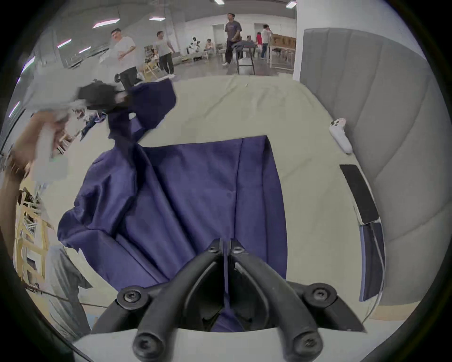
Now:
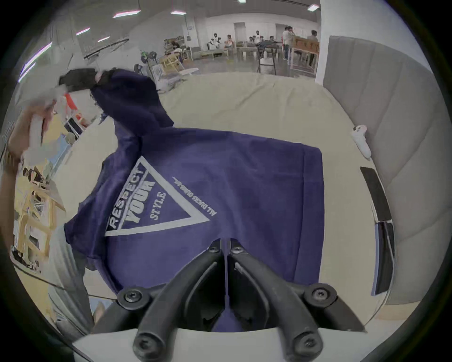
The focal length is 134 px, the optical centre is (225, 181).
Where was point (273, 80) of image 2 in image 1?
[247, 80]
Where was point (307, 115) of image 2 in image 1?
[281, 113]
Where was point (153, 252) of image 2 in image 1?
[131, 271]
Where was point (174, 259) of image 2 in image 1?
[148, 277]
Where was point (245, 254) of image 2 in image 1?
on the gripper
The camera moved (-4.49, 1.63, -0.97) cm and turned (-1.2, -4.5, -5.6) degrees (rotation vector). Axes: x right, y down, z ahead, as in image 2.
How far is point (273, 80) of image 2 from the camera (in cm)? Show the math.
In image 1: (247, 80)
Lens distortion: too large to triangulate
Depth ≈ 56.3 cm
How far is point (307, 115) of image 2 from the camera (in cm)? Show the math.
In image 1: (281, 113)
Lens distortion: too large to triangulate
Depth ≈ 35.2 cm
